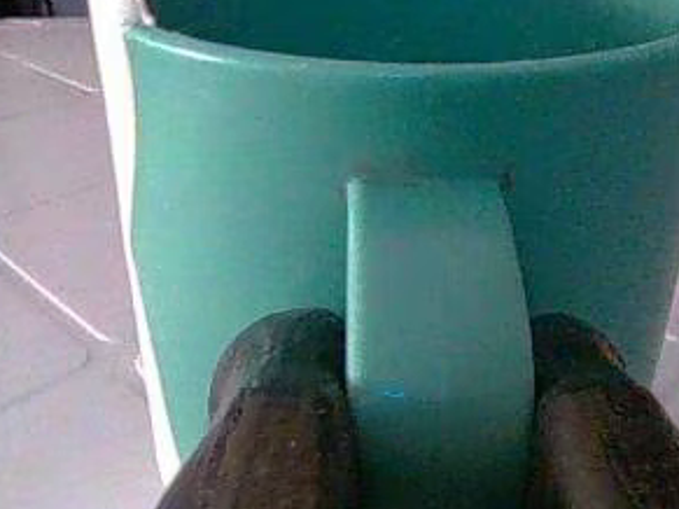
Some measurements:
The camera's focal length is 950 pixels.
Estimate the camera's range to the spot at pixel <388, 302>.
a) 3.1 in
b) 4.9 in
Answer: a
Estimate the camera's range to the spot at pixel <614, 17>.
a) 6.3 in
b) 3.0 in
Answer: a
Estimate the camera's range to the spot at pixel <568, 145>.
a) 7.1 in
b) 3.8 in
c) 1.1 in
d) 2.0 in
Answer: b
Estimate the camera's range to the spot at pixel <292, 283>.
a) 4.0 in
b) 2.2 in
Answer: a
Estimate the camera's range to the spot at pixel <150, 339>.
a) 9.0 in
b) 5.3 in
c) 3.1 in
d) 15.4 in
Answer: b
